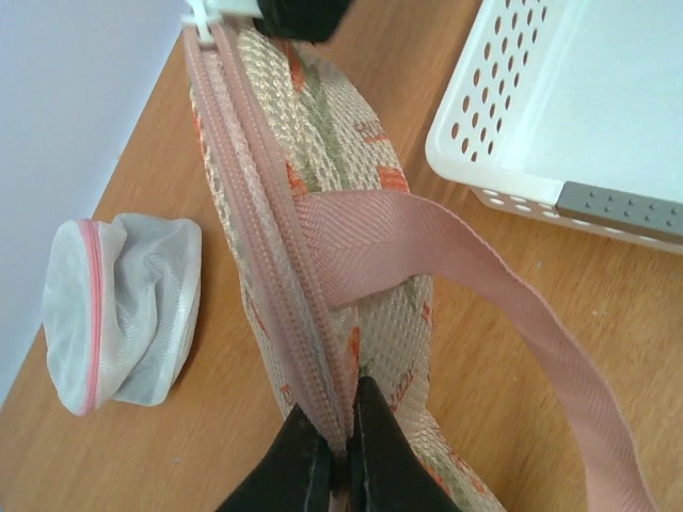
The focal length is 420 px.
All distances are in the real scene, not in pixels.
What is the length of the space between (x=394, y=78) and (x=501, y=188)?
0.186m

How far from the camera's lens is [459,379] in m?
0.245

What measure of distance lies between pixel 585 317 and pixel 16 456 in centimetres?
59.6

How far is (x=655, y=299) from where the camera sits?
205 millimetres

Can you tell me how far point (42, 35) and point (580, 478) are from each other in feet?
2.007

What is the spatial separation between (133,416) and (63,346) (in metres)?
0.092

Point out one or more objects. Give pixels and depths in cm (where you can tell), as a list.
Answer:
- table (512, 321)
- white basket (470, 149): 23.1 cm
- laundry bag (321, 160): 9.7 cm

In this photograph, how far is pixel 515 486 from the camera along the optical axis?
8.50 inches

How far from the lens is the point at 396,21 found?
0.342 meters

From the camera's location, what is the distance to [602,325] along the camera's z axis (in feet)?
0.703

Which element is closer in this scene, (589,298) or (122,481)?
(589,298)

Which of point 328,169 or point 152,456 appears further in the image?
point 152,456

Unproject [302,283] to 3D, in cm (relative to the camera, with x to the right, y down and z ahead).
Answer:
(-0.6, 0.5, 7.6)

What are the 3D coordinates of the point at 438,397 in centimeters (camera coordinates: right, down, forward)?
(6.0, 8.6, 24.9)

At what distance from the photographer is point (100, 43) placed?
19.23 inches

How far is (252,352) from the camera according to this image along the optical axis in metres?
0.332

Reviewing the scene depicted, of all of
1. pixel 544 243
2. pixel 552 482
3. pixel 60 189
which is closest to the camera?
pixel 552 482

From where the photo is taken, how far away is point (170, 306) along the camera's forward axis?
31.4cm
